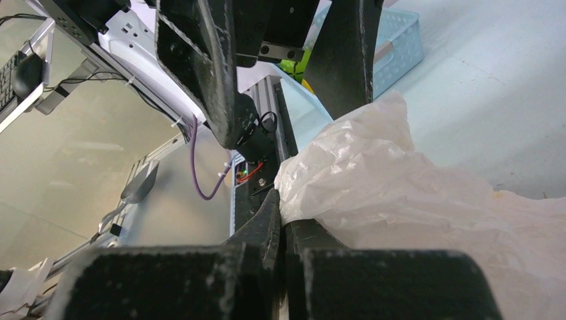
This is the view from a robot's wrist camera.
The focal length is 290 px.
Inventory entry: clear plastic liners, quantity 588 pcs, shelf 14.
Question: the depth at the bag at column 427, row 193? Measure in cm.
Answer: Approx. 10.0cm

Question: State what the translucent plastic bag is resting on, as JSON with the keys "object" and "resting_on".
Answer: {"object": "translucent plastic bag", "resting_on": "white surface"}

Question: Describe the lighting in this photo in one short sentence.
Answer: The scene is fairly brightly lit, with the gripper parts showing up dark against pale surfaces.

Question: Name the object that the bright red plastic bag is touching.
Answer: The bag is whitish and translucent, not red; it touches the black gripper.

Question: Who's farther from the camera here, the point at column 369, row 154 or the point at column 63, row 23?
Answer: The point at column 63, row 23

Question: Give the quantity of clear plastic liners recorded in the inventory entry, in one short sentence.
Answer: The recorded quantity is 588 pcs.

